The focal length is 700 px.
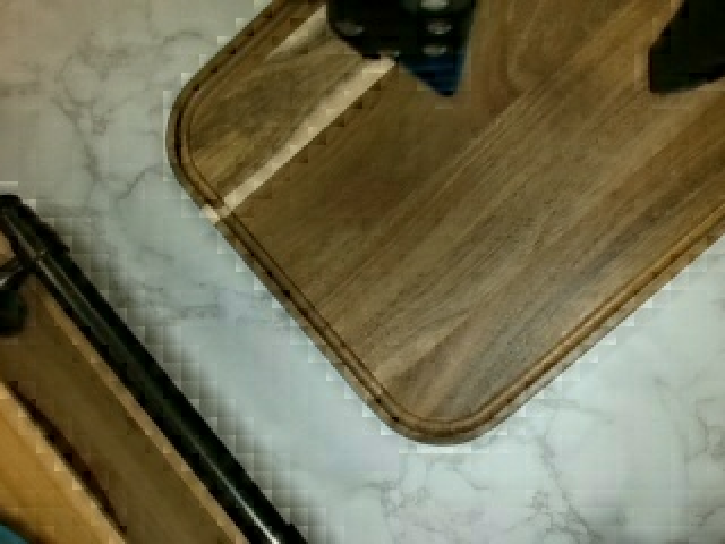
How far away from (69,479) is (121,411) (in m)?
0.089

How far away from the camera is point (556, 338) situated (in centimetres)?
43.2

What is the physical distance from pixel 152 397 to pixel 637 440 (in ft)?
0.964

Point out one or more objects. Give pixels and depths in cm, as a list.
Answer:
- walnut tray [495, 239]: 44.2 cm

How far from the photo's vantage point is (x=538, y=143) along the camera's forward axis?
1.440 ft

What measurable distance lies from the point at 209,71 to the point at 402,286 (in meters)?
0.197

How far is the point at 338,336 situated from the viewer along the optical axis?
458 millimetres

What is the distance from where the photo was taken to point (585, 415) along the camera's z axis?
1.445 ft

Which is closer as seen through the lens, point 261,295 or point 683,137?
point 683,137

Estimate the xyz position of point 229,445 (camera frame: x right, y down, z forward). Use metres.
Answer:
(-0.088, 0.116, 0.479)

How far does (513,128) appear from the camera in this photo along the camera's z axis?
442 mm

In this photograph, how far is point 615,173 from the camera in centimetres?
43.0

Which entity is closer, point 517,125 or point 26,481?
point 26,481

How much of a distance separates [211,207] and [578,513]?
31.2 centimetres

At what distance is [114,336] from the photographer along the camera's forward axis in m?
0.402

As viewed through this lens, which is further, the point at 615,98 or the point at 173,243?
the point at 173,243

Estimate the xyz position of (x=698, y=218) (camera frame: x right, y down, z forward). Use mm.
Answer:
(210, -33, 422)

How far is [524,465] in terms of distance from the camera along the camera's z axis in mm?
445
